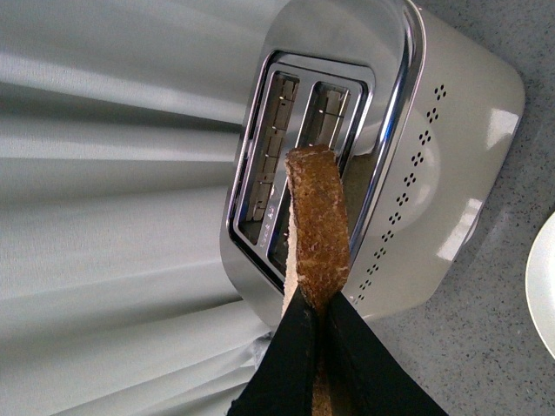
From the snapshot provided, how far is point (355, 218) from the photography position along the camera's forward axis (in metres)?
0.205

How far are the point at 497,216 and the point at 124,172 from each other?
349 mm

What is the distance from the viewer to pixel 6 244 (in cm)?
27.9

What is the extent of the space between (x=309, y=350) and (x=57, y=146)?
290 mm

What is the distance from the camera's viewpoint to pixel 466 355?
1.078 feet

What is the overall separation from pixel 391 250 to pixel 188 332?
32.1cm

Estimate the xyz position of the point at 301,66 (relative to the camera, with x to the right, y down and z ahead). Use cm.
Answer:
(1.7, -9.9, 24.3)

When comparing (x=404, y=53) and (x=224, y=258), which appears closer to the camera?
(x=404, y=53)

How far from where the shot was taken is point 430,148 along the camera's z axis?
21.3 cm

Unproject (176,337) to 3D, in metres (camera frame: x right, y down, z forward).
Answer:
(-0.131, 0.167, 0.443)

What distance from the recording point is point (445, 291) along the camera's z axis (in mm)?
344

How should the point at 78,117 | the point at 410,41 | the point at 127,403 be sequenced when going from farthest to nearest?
the point at 127,403, the point at 78,117, the point at 410,41

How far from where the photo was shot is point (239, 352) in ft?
1.829

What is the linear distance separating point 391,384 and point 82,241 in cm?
31.6

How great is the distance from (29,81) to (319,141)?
223 millimetres

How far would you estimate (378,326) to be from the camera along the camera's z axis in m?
0.411

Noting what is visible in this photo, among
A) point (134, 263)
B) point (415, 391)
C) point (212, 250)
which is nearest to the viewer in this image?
point (415, 391)

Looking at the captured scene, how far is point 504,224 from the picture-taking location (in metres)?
0.301

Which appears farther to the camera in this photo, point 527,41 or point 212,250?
point 212,250

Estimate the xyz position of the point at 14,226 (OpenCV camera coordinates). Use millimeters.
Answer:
(-217, 15, 283)

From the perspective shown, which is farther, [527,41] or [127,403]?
[127,403]

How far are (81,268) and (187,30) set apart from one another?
24.9 cm

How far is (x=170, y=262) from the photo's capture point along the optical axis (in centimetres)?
38.4
